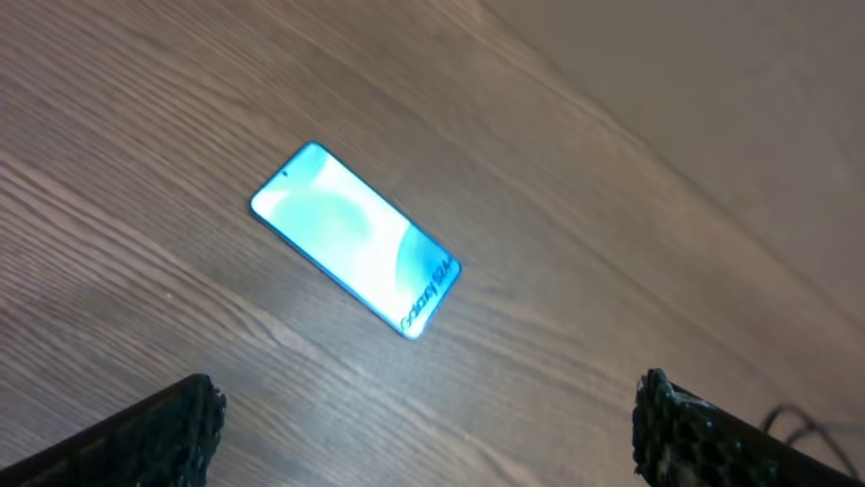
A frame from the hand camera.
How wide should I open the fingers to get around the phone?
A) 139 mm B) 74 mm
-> B) 74 mm
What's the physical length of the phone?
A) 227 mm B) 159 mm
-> B) 159 mm
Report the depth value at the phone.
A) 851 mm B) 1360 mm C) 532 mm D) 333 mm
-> D) 333 mm
